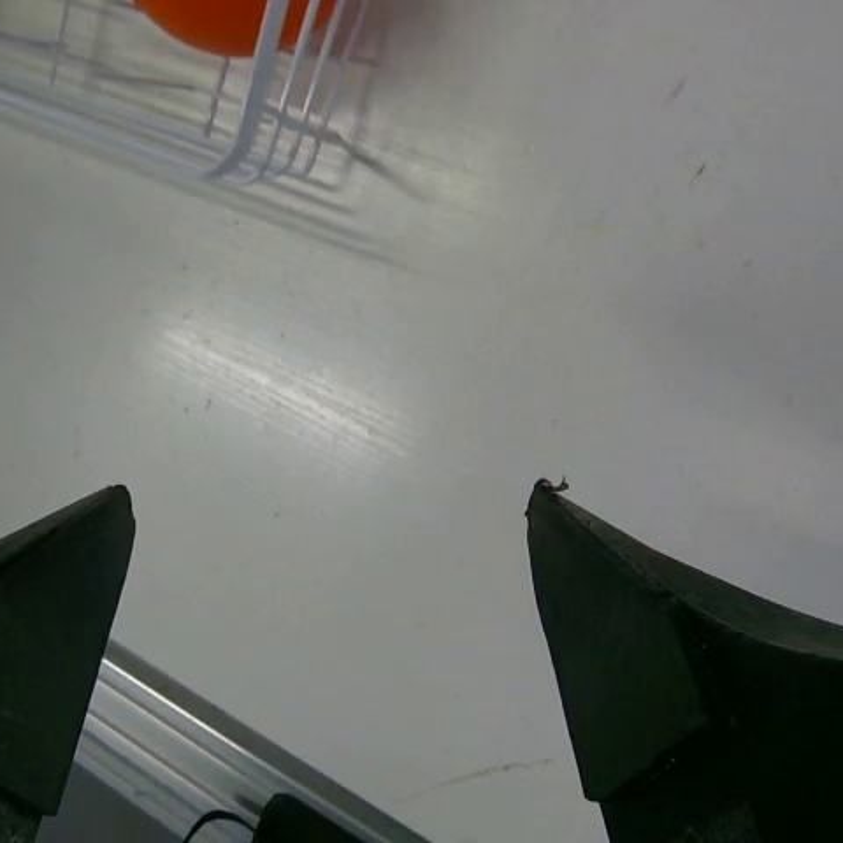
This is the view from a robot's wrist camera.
Input: What is the projected distance from the fingertips to the orange bowl at pixel column 218, row 34 along the approach direction, in inches? Reply in plain English.
Output: 8.9 inches from the fingertips.
Input: How far must the arm move sideways so the gripper is aligned with the orange bowl at pixel column 218, row 34, in inches? Reply in plain English.
Output: 2.1 inches left or so.
